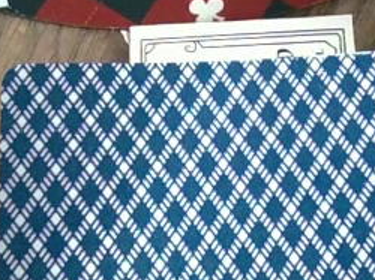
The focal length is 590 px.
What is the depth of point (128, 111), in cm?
7.3
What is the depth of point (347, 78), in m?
0.073
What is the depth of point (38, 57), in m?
0.253
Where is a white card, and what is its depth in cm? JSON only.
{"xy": [242, 39], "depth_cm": 23.0}
